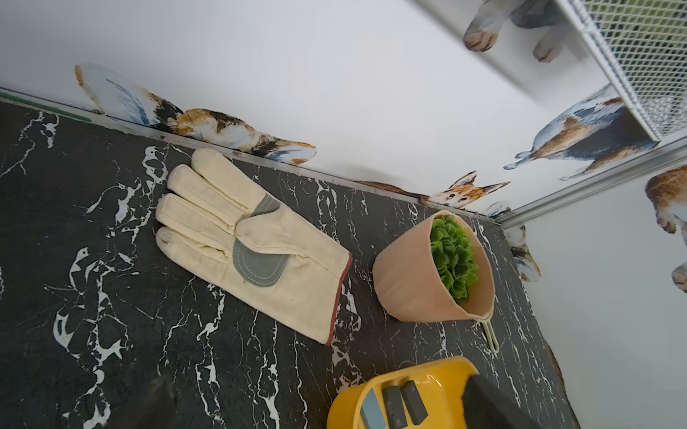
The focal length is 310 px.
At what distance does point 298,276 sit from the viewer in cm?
37.6

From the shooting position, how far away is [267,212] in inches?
14.91

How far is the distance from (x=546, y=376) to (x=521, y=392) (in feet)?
0.43

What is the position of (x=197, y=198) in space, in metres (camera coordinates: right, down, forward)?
(-0.162, -0.016, 0.327)

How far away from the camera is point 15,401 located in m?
0.20

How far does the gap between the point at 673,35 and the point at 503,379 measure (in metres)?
0.54

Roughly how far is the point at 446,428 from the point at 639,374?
0.51m

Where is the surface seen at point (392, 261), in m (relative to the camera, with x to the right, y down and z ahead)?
(0.066, 0.062, 0.429)

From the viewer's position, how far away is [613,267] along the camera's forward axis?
0.72 meters

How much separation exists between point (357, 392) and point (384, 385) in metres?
0.10

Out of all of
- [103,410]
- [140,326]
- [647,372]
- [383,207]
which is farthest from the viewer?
[647,372]

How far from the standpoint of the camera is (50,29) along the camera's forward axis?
0.820 feet

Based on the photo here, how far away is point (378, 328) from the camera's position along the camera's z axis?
17.28 inches

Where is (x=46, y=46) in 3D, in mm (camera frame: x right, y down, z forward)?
(-270, -142, 260)

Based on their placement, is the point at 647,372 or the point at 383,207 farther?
the point at 647,372

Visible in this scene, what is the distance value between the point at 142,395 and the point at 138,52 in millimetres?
317

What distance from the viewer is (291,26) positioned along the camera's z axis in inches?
11.60

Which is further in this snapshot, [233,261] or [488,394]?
[233,261]

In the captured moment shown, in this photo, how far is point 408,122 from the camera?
0.46 m

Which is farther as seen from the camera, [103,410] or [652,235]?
[652,235]

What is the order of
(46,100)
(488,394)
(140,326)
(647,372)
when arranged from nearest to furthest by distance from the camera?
(488,394) → (140,326) → (46,100) → (647,372)

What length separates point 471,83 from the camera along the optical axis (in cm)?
40.9

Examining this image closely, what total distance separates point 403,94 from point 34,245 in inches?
16.15
